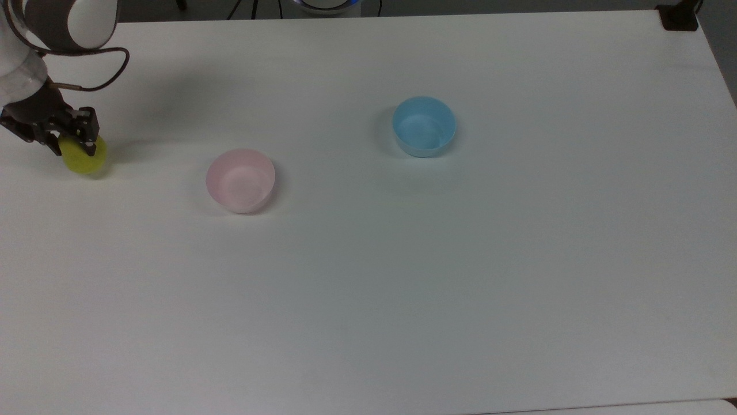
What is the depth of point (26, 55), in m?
0.67
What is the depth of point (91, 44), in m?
0.63
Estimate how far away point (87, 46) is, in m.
0.63
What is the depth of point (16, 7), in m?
0.61
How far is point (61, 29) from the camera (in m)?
0.60
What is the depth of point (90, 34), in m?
0.62
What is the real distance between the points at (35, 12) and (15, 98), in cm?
15.4
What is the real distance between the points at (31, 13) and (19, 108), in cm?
17.2
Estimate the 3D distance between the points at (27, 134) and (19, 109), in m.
0.12
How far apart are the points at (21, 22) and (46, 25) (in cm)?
6.0
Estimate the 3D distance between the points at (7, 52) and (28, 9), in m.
0.08
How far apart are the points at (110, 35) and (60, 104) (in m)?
0.18
